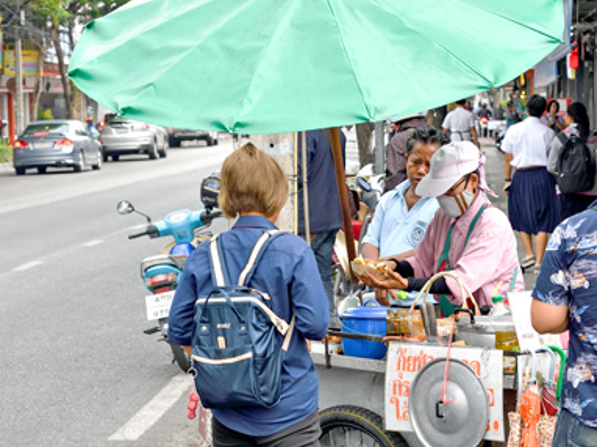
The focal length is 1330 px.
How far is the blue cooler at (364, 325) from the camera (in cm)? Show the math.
Edge pixels: (373, 303), (373, 359)
Actual span ≈ 22.3 cm
Apparent span = 359 - 303 = 56 px
Distance = focal length × actual span / apparent span = 1330 × 22.3 / 56 = 529.6 cm
